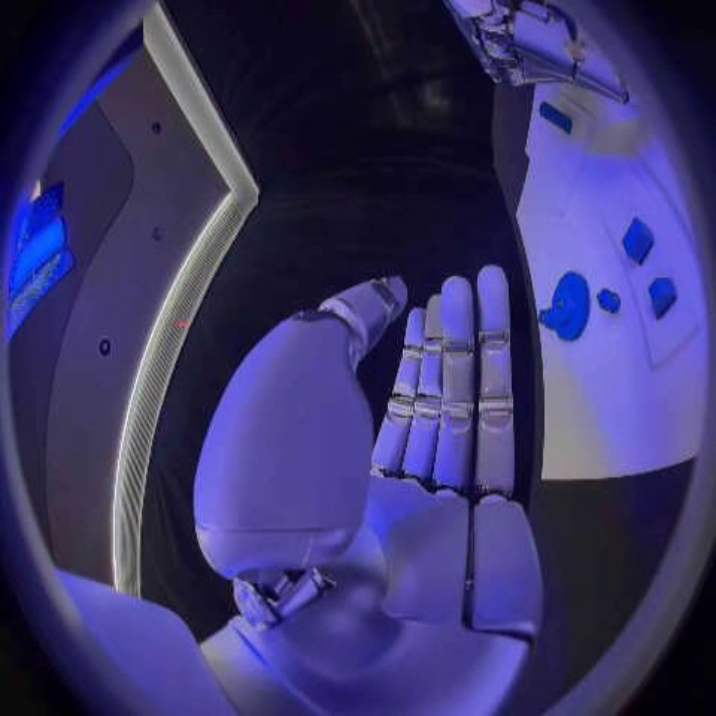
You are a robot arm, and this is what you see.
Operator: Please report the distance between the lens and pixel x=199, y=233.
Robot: Its depth is about 1.196 meters.
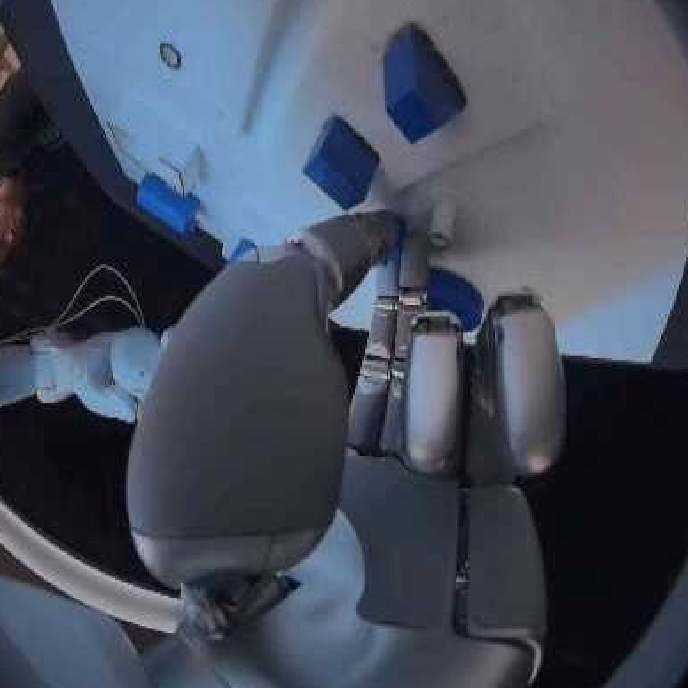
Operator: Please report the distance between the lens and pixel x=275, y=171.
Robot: Its depth is about 0.111 meters.
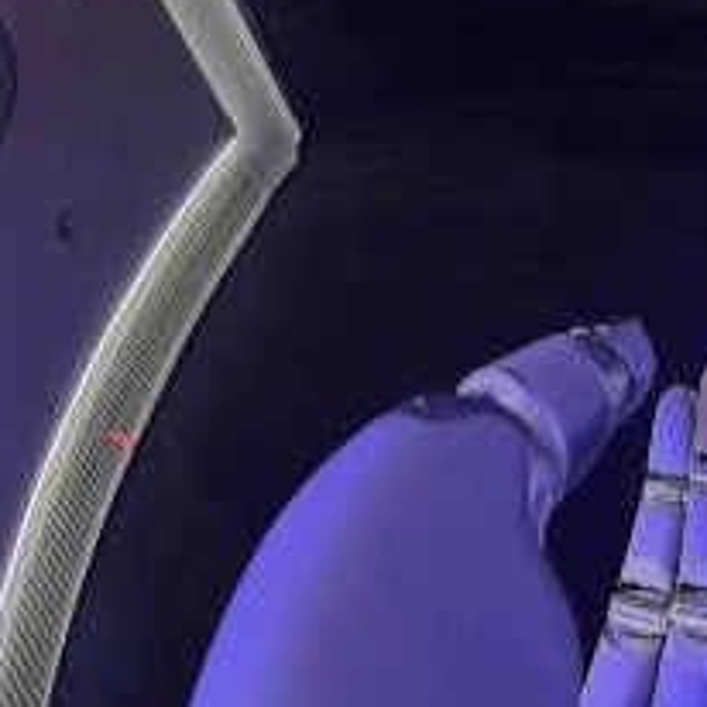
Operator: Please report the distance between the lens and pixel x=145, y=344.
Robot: Its depth is about 1.662 meters.
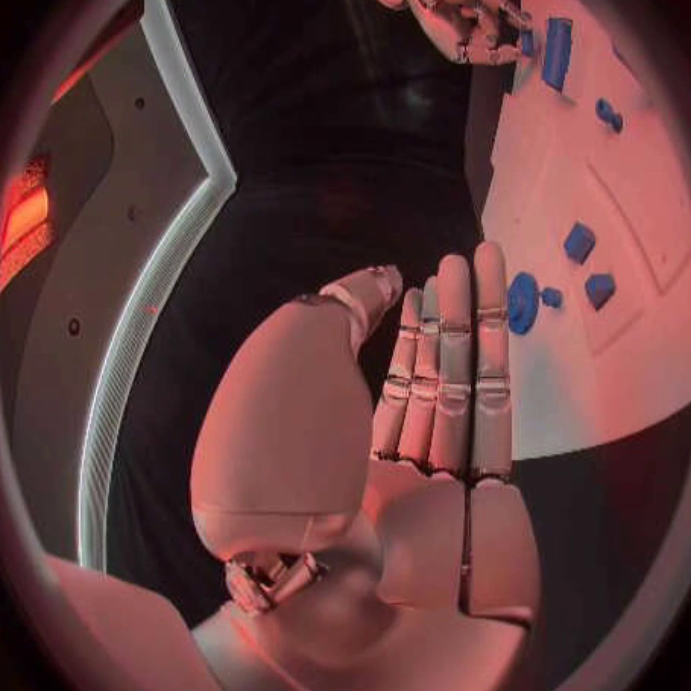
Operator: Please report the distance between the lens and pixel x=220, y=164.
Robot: Its depth is about 1.373 meters.
